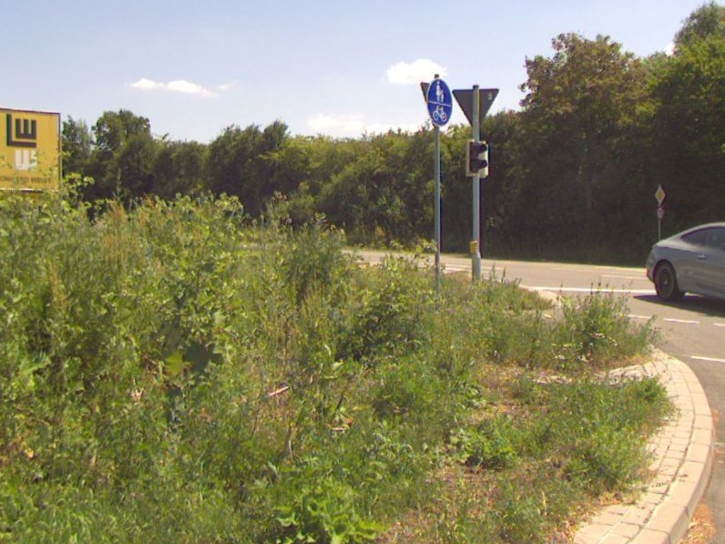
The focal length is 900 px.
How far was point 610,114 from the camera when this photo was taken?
42588 mm

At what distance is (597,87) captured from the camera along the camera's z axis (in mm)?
41561

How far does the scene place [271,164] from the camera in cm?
6159

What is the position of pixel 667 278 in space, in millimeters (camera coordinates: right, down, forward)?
(5437, 86, 17005)

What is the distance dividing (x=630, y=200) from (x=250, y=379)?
132 feet

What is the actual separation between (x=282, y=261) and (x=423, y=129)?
44.3 meters

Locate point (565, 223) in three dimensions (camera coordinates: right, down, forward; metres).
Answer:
(9.69, -2.30, 45.05)

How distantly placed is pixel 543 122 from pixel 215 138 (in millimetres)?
28462

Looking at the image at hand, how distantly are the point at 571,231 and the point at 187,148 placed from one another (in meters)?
33.5

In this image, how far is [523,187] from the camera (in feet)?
158

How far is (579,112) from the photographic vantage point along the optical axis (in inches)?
1626

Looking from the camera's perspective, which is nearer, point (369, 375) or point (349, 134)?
point (369, 375)

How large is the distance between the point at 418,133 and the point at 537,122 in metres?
11.4

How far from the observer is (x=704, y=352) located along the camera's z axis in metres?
11.0

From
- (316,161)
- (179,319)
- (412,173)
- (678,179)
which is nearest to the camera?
(179,319)

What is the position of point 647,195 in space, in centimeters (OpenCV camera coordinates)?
(1279, -338, 4264)

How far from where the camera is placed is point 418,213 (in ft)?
168

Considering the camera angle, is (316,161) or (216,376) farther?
(316,161)

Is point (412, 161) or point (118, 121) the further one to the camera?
point (118, 121)

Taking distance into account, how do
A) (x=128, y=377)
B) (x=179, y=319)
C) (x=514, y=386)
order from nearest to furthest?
1. (x=128, y=377)
2. (x=179, y=319)
3. (x=514, y=386)

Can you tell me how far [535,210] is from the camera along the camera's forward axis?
46026mm

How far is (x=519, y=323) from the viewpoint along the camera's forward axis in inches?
407

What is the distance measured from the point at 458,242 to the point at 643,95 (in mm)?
11446
